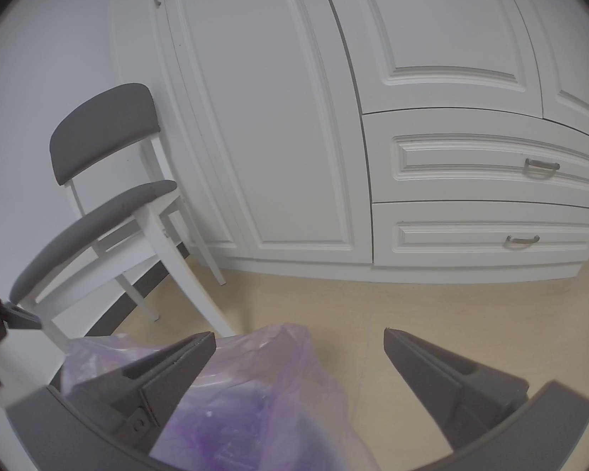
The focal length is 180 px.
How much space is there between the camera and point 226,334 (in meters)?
0.332

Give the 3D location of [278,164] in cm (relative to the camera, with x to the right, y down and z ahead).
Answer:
(-3.8, -16.7, 41.7)

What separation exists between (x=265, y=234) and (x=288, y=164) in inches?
9.27

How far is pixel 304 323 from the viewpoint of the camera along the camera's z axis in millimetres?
466

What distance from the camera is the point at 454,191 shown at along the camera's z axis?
0.965 ft

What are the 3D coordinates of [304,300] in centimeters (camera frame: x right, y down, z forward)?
(3.0, 19.8, 53.8)

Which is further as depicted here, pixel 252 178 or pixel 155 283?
pixel 155 283

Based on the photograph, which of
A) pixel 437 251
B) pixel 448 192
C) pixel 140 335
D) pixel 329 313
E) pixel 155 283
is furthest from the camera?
pixel 155 283

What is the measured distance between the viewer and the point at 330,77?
0.901 feet

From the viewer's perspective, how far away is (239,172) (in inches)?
18.34

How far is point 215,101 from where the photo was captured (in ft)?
1.213

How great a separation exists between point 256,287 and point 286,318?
0.194 m

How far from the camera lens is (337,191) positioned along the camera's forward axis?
401mm

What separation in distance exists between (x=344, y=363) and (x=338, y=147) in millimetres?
461

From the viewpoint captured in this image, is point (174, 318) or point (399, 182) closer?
point (399, 182)

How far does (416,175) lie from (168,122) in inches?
26.75

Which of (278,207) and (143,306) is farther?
(143,306)

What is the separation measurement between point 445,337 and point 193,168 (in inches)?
32.37

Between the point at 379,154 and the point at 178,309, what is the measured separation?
83.2cm

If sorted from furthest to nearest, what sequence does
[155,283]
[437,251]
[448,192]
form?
[155,283], [437,251], [448,192]

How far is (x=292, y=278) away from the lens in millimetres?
636

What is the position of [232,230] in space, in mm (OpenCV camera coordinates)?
(-209, -19, 604)

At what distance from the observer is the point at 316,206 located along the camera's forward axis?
0.441 m
